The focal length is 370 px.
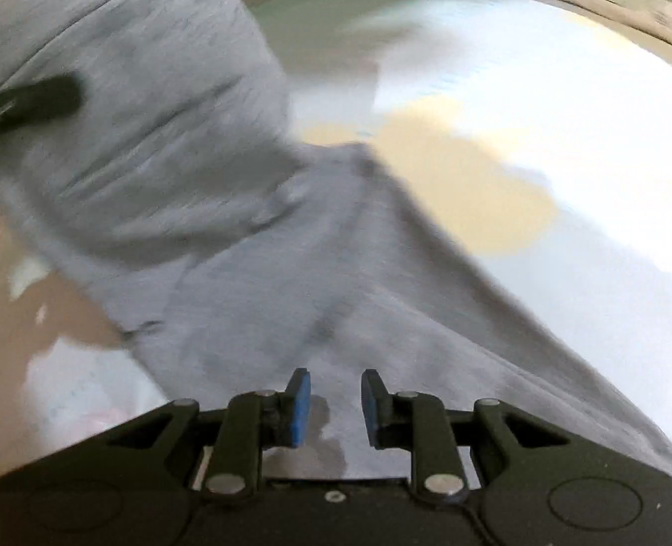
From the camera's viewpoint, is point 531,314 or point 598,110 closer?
point 531,314

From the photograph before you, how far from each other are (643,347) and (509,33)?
46.6 cm

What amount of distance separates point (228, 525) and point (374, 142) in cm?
34.4

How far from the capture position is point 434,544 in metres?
0.041

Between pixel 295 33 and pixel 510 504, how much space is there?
70.5cm

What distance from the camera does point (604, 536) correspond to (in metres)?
0.034

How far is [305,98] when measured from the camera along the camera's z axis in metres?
0.420

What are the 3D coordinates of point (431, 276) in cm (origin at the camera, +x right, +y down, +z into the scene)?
(6.6, 0.2, 24.9)

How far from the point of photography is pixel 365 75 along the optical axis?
419 mm

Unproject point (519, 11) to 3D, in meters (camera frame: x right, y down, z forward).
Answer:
(0.309, -0.449, 0.456)

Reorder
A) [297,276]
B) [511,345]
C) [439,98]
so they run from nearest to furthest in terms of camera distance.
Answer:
[511,345], [297,276], [439,98]

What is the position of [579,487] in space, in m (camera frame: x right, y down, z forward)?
(0.043, 0.037, 0.046)

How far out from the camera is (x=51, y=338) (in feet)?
1.107

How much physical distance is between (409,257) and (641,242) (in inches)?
7.63

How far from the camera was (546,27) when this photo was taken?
41.2cm

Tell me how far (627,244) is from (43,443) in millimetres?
573

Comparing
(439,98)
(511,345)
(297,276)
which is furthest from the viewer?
(439,98)

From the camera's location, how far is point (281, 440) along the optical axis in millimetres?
90

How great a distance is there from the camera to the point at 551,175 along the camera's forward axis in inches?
10.69

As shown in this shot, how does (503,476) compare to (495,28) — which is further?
(495,28)

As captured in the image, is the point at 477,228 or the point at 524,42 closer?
the point at 477,228

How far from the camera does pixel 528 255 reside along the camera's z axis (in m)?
0.242

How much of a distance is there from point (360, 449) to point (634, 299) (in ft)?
0.706
